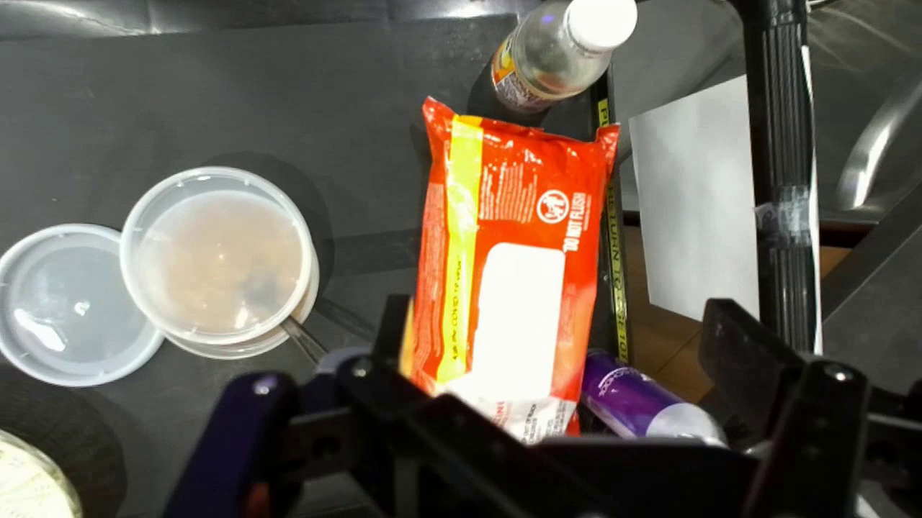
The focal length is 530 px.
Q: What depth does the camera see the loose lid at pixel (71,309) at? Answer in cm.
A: about 38.3 cm
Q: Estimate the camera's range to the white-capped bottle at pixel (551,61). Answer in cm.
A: about 31.8 cm
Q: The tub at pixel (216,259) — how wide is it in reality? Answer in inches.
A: about 4.8 in
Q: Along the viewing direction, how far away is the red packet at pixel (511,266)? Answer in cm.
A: about 37.5 cm
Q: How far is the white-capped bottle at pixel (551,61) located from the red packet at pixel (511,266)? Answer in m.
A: about 0.138 m
